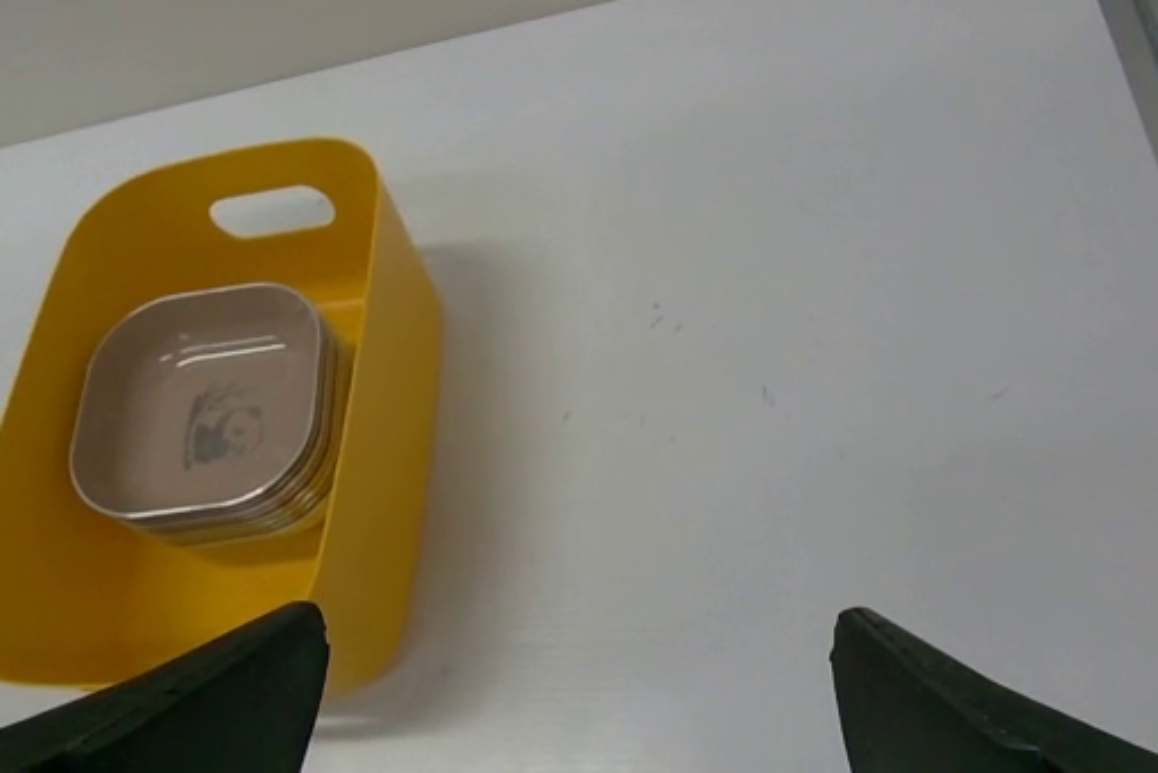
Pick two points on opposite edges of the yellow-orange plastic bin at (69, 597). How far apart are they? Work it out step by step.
Real span: about 22.7 cm
Edges: (14, 388), (431, 446)
Span in pixels = sqrt((431 - 14)^2 + (446 - 388)^2) = 421 px
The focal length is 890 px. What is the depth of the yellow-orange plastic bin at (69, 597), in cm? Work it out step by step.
Distance = focal length * real span / span in pixels = 890 * 22.7 / 421 = 48.0 cm
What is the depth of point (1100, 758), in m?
0.083
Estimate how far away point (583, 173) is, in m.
0.600
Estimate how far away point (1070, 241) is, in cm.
49.7
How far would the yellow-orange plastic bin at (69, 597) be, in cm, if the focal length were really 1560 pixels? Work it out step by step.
Distance = focal length * real span / span in pixels = 1560 * 22.7 / 421 = 84.1 cm
